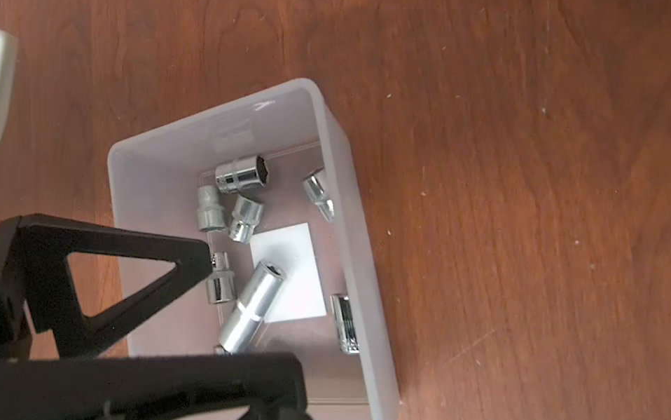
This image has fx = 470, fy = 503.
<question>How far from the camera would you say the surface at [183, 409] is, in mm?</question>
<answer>119 millimetres</answer>
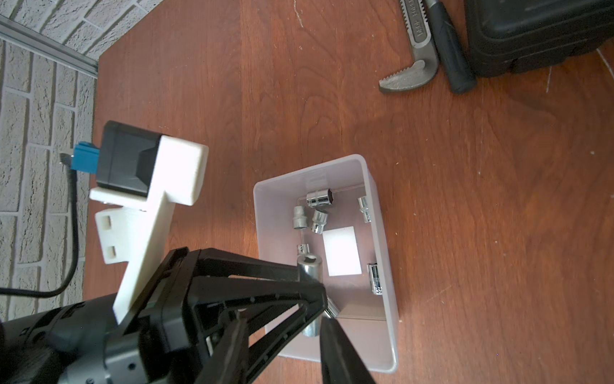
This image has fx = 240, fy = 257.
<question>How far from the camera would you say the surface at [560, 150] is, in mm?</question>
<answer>199 millimetres</answer>
